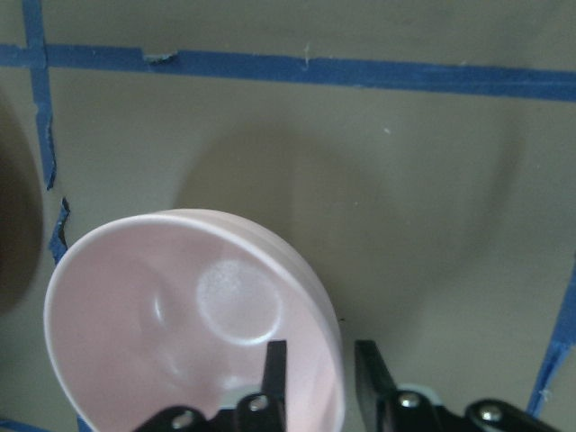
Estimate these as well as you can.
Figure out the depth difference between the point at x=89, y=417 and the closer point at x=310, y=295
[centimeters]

approx. 4.1 cm

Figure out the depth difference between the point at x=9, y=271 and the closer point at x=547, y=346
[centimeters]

approx. 5.8 cm

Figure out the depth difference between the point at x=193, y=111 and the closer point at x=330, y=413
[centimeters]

approx. 2.7 cm

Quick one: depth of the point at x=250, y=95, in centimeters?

approx. 17.0 cm

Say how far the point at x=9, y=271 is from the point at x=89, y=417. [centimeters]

approx. 10.9 cm

